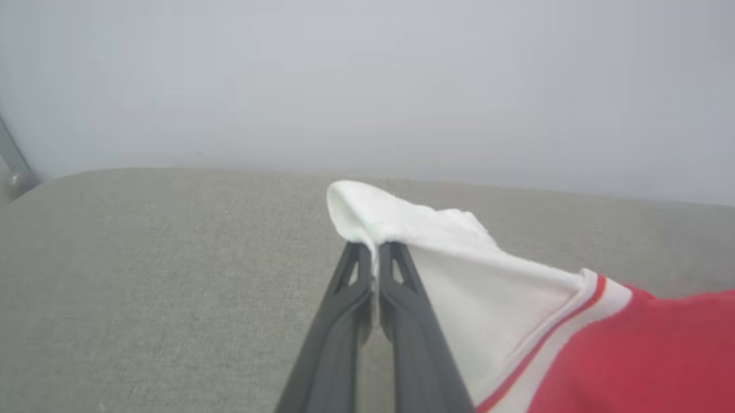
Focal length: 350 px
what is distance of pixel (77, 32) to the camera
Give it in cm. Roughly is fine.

I'd estimate 47 cm.

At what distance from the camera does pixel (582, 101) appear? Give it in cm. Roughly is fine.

Roughly 53 cm.

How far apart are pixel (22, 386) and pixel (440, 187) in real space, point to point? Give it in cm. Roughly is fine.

It's about 40 cm.

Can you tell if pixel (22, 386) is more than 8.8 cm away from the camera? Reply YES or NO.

YES

